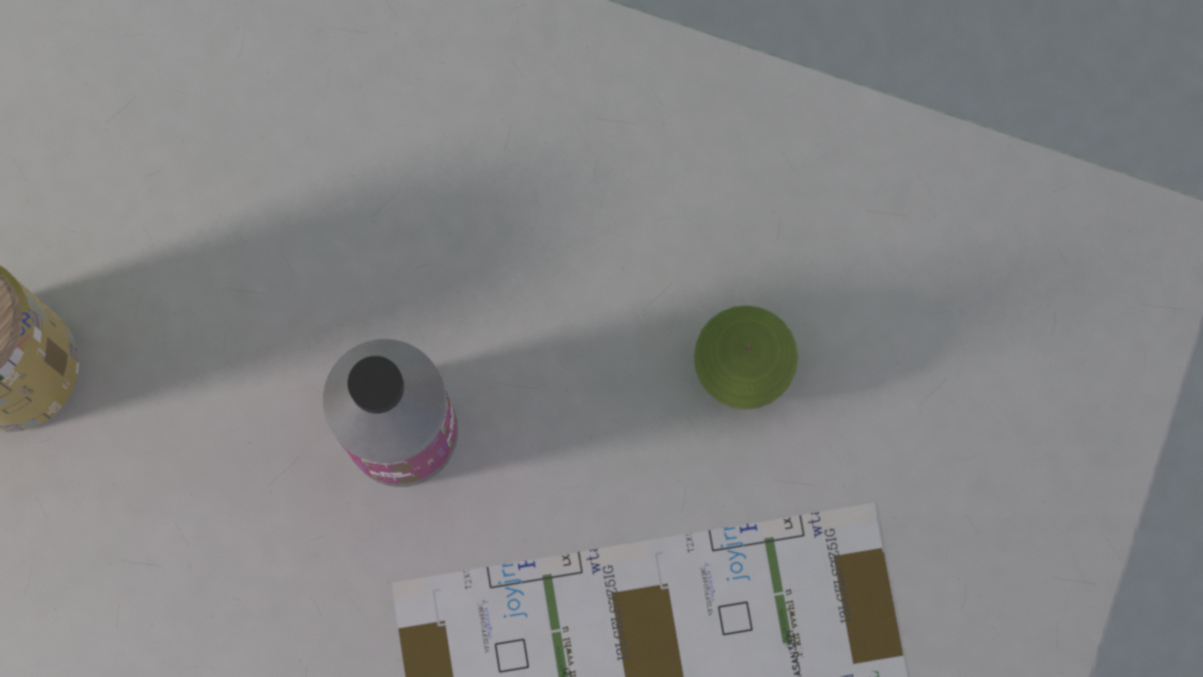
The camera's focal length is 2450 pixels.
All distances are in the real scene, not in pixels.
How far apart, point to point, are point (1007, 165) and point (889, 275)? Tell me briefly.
Around 0.10 m.

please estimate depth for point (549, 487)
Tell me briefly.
Around 1.49 m.

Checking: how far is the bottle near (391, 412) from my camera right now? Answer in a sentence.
It's 1.35 m away.

